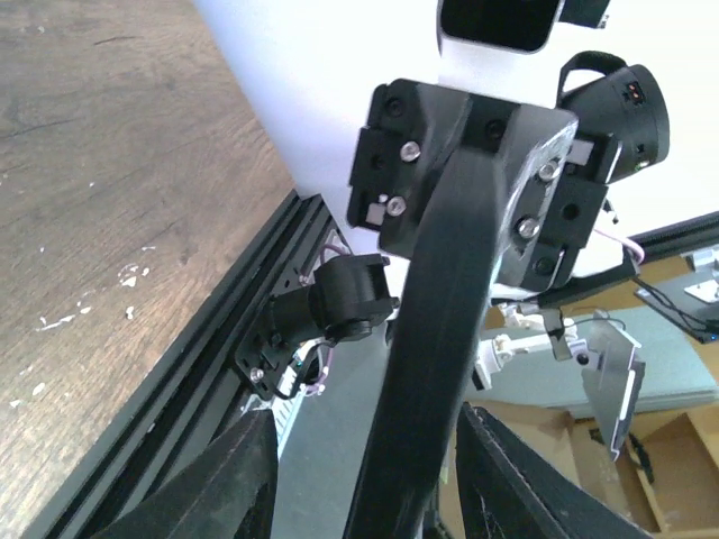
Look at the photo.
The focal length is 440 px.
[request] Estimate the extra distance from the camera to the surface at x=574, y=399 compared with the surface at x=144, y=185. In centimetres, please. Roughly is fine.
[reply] 296
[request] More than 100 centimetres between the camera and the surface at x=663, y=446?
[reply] Yes
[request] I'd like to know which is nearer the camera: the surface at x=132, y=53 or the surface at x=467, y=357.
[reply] surface at x=467, y=357
